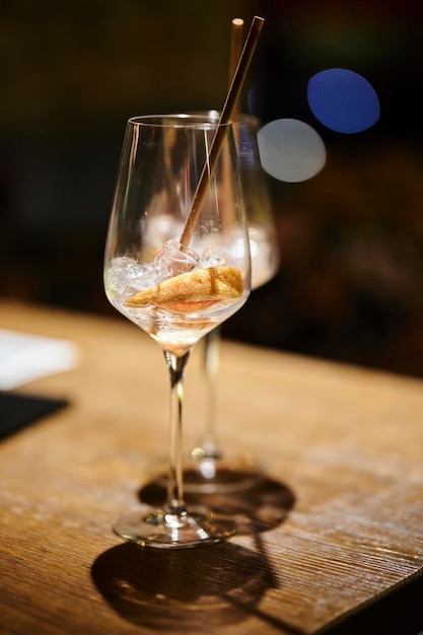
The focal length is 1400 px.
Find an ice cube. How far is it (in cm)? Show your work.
Position in the image: (174, 260)
Edges: (150, 264), (198, 255)
Size in the image = √((198 − 150)² + (264 − 255)²) = 49 px
Actual size ≈ 2.5 cm
Depth = focal length × actual size / size in the image = 1400 × 2.5 / 49 = 71.4 cm
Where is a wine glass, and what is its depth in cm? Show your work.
Position in the image: (178, 276)
Edges: (174, 544), (178, 115)
Size in the image = √((178 − 174)² + (544 − 115)²) = 429 px
Actual size ≈ 22.1 cm
Depth = focal length × actual size / size in the image = 1400 × 22.1 / 429 = 72.1 cm
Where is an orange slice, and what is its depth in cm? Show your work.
Position in the image: (192, 290)
Edges: (124, 303), (241, 280)
Size in the image = √((241 − 124)² + (303 − 280)²) = 119 px
Actual size ≈ 6.0 cm
Depth = focal length × actual size / size in the image = 1400 × 6.0 / 119 = 70.6 cm
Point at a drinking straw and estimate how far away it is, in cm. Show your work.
Position in the image: (221, 127)
Edges: (183, 244), (260, 17)
Size in the image = √((260 − 183)² + (244 − 17)²) = 240 px
Actual size ≈ 12.2 cm
Depth = focal length × actual size / size in the image = 1400 × 12.2 / 240 = 71.2 cm
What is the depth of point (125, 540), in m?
0.745
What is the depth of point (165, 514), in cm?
77.1
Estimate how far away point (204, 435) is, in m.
0.929
